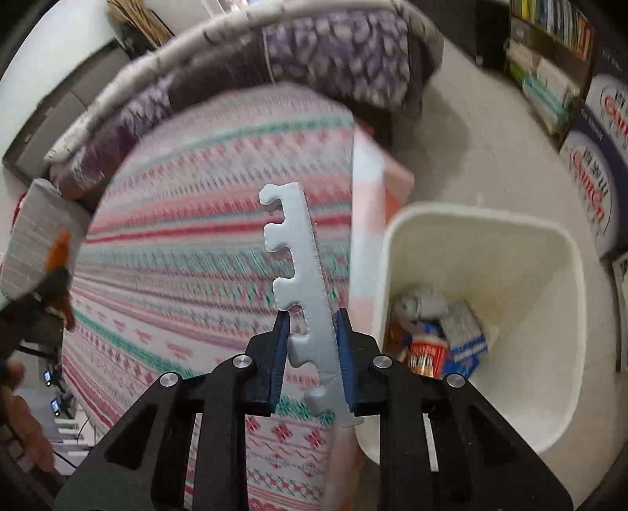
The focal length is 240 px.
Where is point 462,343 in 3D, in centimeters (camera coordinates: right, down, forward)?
(22.6, 13.2, 30.3)

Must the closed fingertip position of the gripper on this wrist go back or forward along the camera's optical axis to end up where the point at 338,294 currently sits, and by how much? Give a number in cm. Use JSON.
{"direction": "forward", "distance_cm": 6.2}

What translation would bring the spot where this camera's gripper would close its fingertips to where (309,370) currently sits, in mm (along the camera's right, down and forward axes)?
(-5, 52, 47)

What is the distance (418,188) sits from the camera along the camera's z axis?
0.506 m

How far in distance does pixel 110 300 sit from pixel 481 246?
0.506 m

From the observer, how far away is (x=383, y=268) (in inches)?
7.43

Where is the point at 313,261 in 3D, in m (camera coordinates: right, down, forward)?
(-0.001, 0.002, 0.111)

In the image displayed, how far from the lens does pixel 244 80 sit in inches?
15.06

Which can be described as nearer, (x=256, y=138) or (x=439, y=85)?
(x=256, y=138)

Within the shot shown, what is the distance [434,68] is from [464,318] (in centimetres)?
50.0

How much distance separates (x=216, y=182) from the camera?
28.6 centimetres

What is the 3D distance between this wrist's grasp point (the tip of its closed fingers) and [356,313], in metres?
0.062

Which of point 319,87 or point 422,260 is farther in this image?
point 319,87

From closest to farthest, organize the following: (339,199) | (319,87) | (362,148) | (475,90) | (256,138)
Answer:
(339,199) → (362,148) → (256,138) → (319,87) → (475,90)

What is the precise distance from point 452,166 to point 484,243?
0.405 m

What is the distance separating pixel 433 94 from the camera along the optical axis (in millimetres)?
620

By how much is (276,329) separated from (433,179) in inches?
21.61

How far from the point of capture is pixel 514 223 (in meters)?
0.170

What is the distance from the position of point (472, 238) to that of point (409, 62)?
0.362 metres

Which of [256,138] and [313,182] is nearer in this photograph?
[313,182]

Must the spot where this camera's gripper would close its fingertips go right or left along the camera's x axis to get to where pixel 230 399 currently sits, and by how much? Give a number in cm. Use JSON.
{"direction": "left", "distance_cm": 2.6}

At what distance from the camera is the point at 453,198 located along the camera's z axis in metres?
0.475

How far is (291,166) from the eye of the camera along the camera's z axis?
26.0cm

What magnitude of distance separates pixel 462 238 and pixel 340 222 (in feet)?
0.406

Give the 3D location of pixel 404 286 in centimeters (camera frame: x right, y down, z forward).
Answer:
(13.2, 4.3, 33.7)

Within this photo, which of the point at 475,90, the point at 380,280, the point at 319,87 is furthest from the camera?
the point at 475,90

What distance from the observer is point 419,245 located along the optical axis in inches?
9.16
